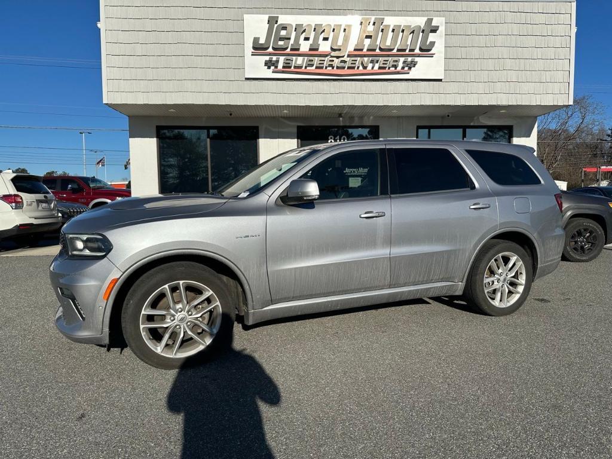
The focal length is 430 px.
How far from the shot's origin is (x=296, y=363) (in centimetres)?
338

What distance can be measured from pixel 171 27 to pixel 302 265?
8.97m

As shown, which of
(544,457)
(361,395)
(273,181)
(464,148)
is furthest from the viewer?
(464,148)

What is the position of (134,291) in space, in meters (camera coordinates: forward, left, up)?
(3.13, 1.25, -0.46)

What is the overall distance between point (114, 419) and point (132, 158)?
10758mm

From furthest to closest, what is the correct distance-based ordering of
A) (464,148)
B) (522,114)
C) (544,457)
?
(522,114) → (464,148) → (544,457)

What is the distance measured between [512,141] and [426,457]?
12740 mm

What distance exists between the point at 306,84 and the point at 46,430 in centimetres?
954

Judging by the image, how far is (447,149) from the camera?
4.40m

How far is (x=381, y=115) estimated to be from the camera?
40.6 feet

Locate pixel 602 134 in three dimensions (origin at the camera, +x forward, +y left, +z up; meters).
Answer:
(66.31, -45.84, 14.73)

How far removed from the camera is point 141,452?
7.63ft

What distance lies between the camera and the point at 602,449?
2.29m

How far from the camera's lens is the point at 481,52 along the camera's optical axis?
10812 millimetres

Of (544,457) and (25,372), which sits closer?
(544,457)

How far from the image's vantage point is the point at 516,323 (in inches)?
168

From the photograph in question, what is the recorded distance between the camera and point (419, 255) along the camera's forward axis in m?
3.96

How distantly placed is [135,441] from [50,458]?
0.42 meters

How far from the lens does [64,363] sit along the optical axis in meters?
3.46

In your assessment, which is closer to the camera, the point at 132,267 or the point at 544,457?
the point at 544,457

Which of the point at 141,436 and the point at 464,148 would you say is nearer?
the point at 141,436

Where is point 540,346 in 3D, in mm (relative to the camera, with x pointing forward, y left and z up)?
(3699, -2022, -1007)

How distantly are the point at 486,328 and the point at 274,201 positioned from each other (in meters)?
2.40
